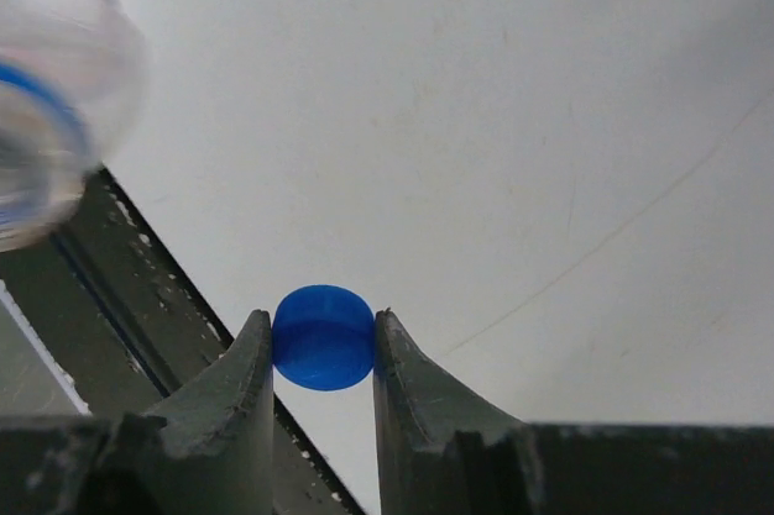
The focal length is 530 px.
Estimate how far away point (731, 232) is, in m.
0.273
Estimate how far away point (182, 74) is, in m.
0.344
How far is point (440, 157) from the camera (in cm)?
30.7
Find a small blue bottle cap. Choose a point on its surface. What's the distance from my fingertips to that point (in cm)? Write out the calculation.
Where the fingertips would meet: pixel (327, 319), depth ~ 14.9 cm
Small blue bottle cap: pixel (323, 316), depth ~ 13.0 cm
Forward = object depth - fingertip depth = 13.0 - 14.9 = -1.9 cm
Right of the fingertips ~ -0.1 cm
Down from the fingertips ~ -0.3 cm
Total distance = sqrt(forward**2 + right**2 + down**2) = sqrt((-1.9)**2 + (-0.1)**2 + (-0.3)**2) = 1.9 cm
